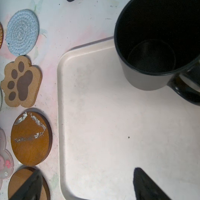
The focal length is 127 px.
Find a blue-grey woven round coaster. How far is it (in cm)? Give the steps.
Location: (21, 31)
Opposite edges: (19, 55), (25, 9)
Size in pixels = √((25 - 19)² + (55 - 9)²) = 46 px
Real size ≈ 10.9 cm
Depth = focal length · real size / size in pixels = 127 · 10.9 / 46 = 30.1 cm
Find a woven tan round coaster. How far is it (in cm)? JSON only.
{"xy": [0, 37], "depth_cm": 34.4}
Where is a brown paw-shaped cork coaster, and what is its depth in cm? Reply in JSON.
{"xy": [21, 81], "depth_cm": 30.4}
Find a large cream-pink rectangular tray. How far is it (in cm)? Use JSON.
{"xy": [97, 121], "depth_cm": 23.0}
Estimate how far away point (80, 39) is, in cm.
25.8
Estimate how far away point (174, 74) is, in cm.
11.0
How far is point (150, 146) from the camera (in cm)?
19.7
